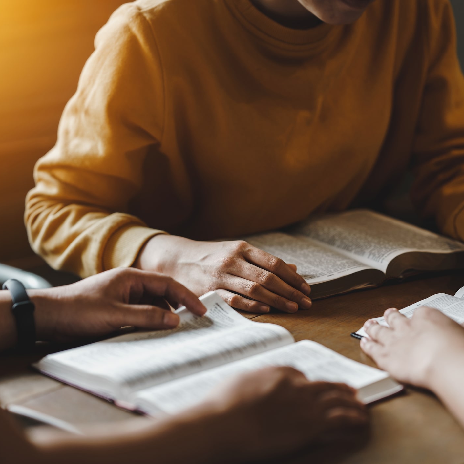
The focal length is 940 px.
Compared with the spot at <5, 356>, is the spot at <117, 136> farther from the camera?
yes

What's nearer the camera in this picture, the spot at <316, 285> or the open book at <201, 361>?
the open book at <201, 361>

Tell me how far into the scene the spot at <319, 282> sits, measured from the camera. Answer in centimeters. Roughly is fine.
approximately 95 cm

